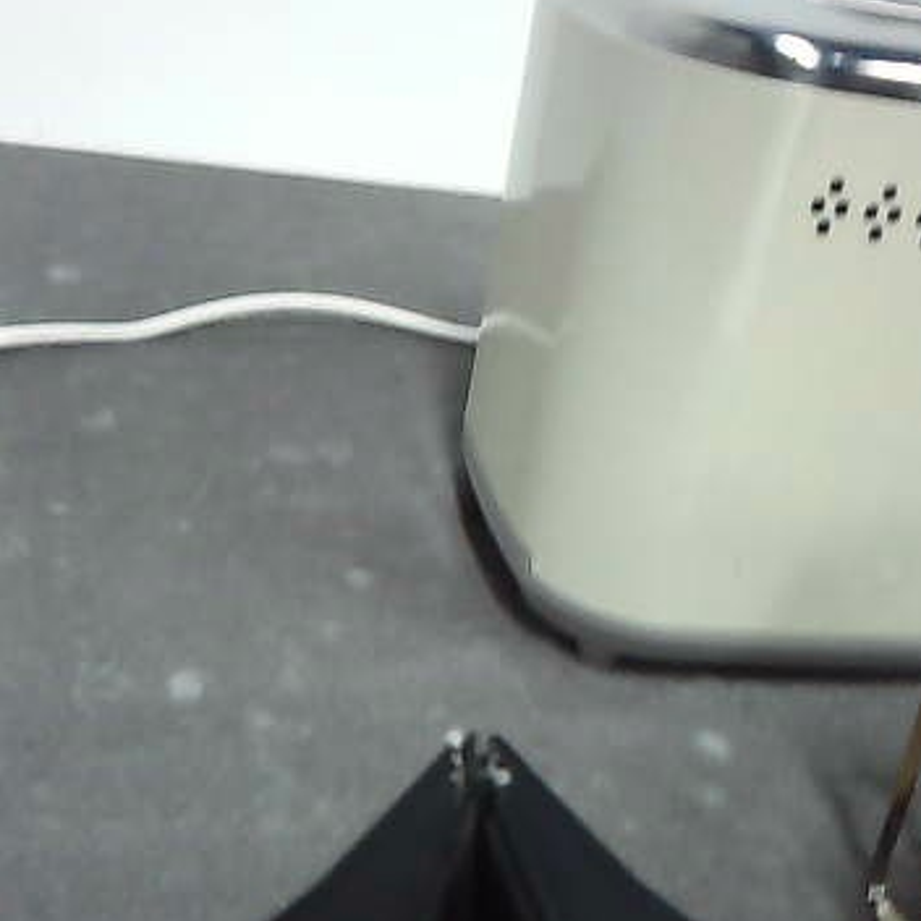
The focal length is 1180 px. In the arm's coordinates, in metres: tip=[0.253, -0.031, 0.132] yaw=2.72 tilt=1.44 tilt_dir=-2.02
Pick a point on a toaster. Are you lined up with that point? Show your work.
Toaster: at (875, 354)
Spot straight below the gripper: below the image
Gap right in the image ≈ 0.098 m
Gap up in the image ≈ 0.172 m
Image right, in the arm's axes = (cos(yaw), sin(yaw)) = (cos(2.72), sin(2.72)) = (-0.912, 0.409)
Image up, in the arm's axes = (-sin(yaw), cos(yaw)) = (-0.409, -0.912)
Move = gap right * image right + gap up * image up = 0.098 * (-0.912, 0.409) + 0.172 * (-0.409, -0.912) = (-0.160, -0.117) m
New position = tip + move = (0.253, -0.031) + (-0.160, -0.117) = (0.093, -0.148) m
Length of the move = sqrt((-0.160)^2 + (-0.117)^2) = 0.198 m
Lined up (within 0.02 m)? 0.198 >= 0.02, so no
